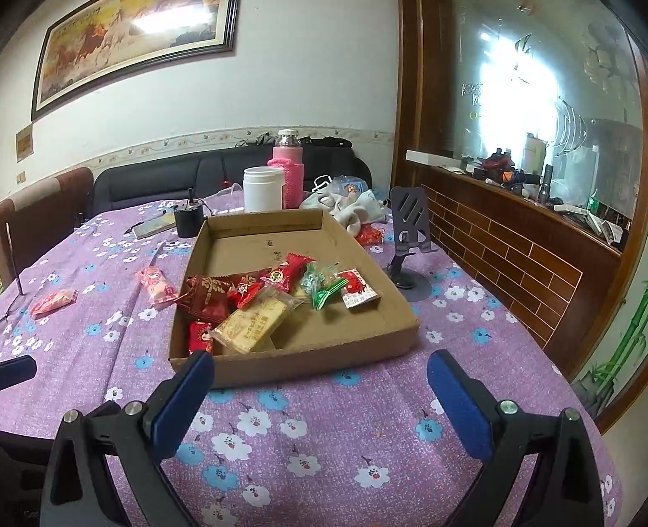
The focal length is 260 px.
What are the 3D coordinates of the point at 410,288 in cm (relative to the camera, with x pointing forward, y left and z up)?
(32.5, -11.2, -3.1)

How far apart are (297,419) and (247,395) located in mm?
44

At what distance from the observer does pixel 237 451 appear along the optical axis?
0.134 m

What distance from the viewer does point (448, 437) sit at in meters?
0.144

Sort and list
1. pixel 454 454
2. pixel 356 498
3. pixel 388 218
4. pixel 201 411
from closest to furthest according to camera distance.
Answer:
pixel 356 498 → pixel 454 454 → pixel 201 411 → pixel 388 218

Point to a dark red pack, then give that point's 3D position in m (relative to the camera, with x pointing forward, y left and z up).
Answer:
[207,297], at (0.221, 0.107, -0.030)

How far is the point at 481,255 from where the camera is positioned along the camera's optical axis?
87.6 cm

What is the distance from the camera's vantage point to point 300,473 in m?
0.124

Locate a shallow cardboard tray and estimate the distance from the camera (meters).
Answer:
(305, 359), 0.183 meters

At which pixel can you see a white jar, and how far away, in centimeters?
(262, 189), 47.3 centimeters

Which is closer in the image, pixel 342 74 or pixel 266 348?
pixel 266 348

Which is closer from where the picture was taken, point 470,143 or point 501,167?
point 501,167

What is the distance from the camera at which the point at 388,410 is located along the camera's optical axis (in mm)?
171

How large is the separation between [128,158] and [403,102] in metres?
1.910

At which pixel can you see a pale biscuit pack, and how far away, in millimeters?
(255,323), 211 millimeters

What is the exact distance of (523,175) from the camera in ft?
2.381

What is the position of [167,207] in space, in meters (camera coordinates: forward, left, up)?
(0.602, 0.420, 0.156)

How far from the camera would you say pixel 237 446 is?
0.451 feet

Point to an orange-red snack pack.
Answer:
(54, 302)

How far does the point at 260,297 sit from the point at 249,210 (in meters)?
0.308

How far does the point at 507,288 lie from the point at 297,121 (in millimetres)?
1558

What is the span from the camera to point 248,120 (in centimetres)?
149.4

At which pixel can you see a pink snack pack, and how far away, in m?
(155,284), 0.272 m
